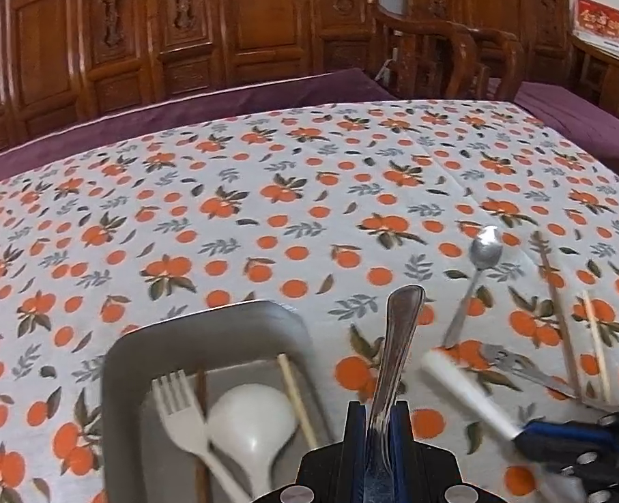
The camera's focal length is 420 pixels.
Query: Determine whether the spot at (471, 203) is located at a distance greater than 30 inches from the camera.
Result: No.
Query: Determine whether the spot at (74, 325) is located at a distance greater than 30 inches from the camera.
Result: No.
Query: Determine whether the spot at (153, 148) is located at a distance greater than 50 inches from the camera.
Result: No.
Query: Determine whether the spot at (162, 56) is located at a distance greater than 20 inches from the camera.
Result: Yes.
Query: Determine whether the spot at (225, 484) is located at a distance greater than 5.4 inches from the camera.
Result: Yes.
Query: Determine whether the spot at (189, 319) is located at a distance greater than 22 inches from the camera.
Result: No.
Query: From the camera, how far is the spot at (173, 1), in inches?
Result: 41.8 inches.
Query: Judging from the image, how far is the spot at (74, 325) from the spot at (225, 484), in inches?
Result: 8.1 inches.
